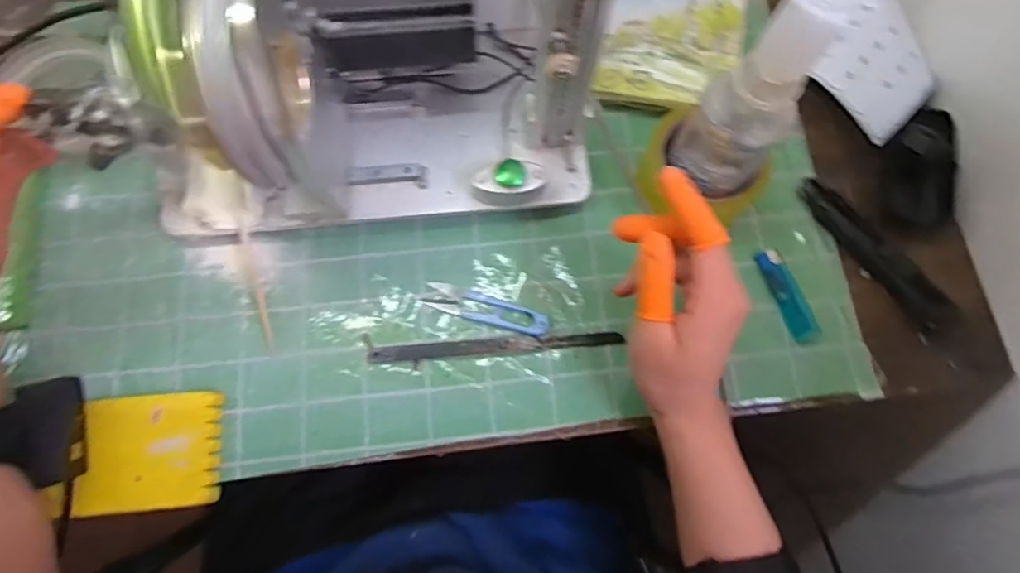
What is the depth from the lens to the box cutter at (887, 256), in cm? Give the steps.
Opposite edges: (804, 179), (948, 327)
Actual size across the view ≈ 17.0 cm
Size in the image = √((948 − 804)² + (327 − 179)²) = 206 px
Focal length ≈ 550 px
Depth = focal length × actual size ÷ size in the image = 550 × 17.0 ÷ 206 = 45.4 cm
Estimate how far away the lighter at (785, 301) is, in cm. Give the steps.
Opposite edges: (764, 250), (810, 342)
Actual size across the view ≈ 8.4 cm
Size in the image = √((810 − 764)² + (342 − 250)²) = 103 px
Depth = focal length × actual size ÷ size in the image = 550 × 8.4 ÷ 103 = 44.9 cm
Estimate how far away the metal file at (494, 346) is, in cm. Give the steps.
Opposite edges: (368, 349), (624, 343)
Actual size across the view ≈ 20.2 cm
Size in the image = √((624 − 368)² + (349 − 343)²) = 256 px
Depth = focal length × actual size ÷ size in the image = 550 × 20.2 ÷ 256 = 43.4 cm
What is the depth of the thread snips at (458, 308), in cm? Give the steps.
Opposite edges: (419, 297), (548, 332)
Actual size across the view ≈ 10.7 cm
Size in the image = √((548 − 419)² + (332 − 297)²) = 134 px
Depth = focal length × actual size ÷ size in the image = 550 × 10.7 ÷ 134 = 43.9 cm
